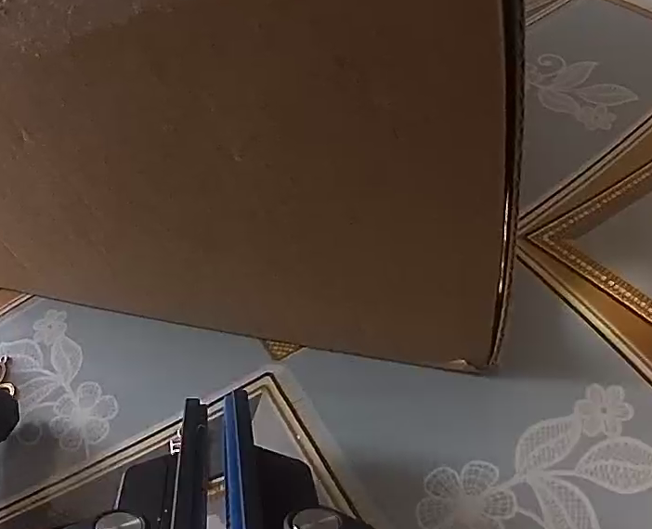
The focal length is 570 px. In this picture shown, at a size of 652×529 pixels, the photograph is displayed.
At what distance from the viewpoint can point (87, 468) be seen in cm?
13.6

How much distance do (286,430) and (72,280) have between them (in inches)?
3.07

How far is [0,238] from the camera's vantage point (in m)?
0.148

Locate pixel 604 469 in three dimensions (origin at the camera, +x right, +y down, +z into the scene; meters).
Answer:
(0.064, 0.044, 0.111)

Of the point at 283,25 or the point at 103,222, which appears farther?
the point at 103,222

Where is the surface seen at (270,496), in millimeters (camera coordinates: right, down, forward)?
(-8, 39, 89)

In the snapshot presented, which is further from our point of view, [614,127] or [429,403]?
[614,127]

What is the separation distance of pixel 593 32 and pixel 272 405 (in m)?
0.193

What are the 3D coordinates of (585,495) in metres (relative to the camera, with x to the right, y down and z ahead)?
(0.059, 0.049, 0.109)

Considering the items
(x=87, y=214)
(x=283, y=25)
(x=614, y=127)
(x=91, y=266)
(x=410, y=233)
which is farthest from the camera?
(x=614, y=127)

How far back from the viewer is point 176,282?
0.139 m

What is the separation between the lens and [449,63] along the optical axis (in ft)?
0.227

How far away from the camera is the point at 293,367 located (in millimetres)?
145

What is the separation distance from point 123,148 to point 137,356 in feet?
0.253

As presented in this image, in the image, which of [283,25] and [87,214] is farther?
[87,214]

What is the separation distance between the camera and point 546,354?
0.434ft

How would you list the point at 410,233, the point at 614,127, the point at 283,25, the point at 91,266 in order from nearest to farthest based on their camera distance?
the point at 283,25 < the point at 410,233 < the point at 91,266 < the point at 614,127

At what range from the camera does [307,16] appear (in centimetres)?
6.8

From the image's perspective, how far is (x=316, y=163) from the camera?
0.298 ft

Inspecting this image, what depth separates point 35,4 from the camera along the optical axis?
0.240 feet

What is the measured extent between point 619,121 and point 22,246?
0.642 ft

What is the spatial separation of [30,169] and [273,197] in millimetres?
58
